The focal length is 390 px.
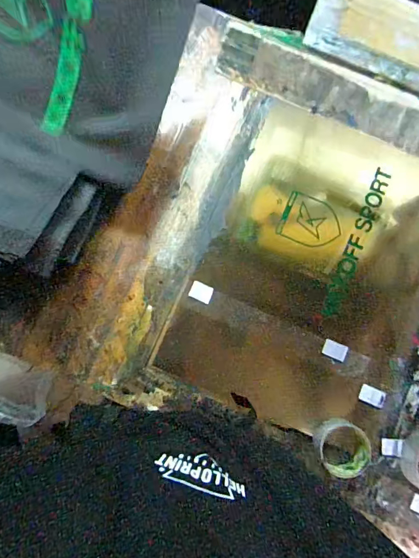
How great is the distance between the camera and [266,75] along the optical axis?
0.315 metres

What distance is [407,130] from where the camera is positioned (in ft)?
1.014

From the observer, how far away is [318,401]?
2.260ft

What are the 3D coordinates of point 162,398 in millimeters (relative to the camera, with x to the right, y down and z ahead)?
(-81, 206, 679)

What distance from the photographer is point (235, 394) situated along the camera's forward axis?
26.93 inches

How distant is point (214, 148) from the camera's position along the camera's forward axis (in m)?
0.734

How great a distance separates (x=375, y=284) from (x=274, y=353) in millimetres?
224

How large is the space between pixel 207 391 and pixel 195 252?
24.6 cm

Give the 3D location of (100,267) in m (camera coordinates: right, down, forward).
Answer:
(-0.196, -0.021, 0.707)

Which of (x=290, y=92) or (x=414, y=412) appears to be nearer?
(x=290, y=92)

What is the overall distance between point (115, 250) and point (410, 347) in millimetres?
558

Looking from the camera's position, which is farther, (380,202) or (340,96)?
(380,202)

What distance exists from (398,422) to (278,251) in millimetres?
364

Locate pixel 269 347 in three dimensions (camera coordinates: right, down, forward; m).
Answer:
(0.107, 0.123, 0.708)

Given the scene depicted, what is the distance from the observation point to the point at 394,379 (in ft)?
2.285

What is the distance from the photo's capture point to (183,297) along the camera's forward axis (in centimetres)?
70.6

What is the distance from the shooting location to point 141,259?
0.715 meters

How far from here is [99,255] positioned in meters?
0.710

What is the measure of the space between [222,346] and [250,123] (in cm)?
42.0

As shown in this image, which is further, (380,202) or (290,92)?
(380,202)

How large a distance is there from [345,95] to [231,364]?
49.4cm
